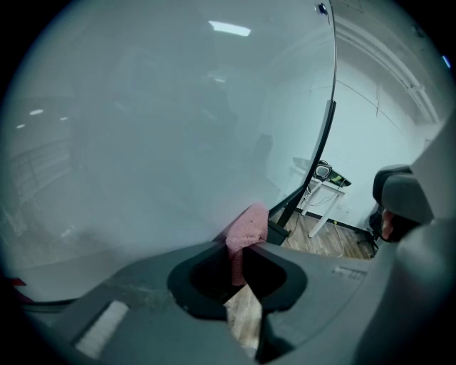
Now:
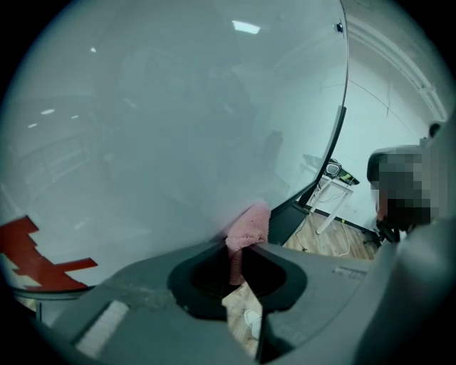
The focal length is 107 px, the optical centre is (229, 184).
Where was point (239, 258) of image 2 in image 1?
on the gripper
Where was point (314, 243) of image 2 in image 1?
[306, 247]
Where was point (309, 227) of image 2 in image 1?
[301, 230]
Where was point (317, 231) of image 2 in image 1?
[309, 234]
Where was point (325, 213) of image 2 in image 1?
[317, 215]
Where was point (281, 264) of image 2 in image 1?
on the gripper
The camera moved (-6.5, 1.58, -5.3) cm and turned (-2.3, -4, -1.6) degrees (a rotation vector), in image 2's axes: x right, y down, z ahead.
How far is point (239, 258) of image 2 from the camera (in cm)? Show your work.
In image 1: it moves with the camera, so can't triangulate
Depth by eye ~ 9.0 cm
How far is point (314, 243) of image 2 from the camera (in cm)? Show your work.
In image 1: (306, 247)
Lens distortion: too large to triangulate
Depth by eye ~ 101.1 cm
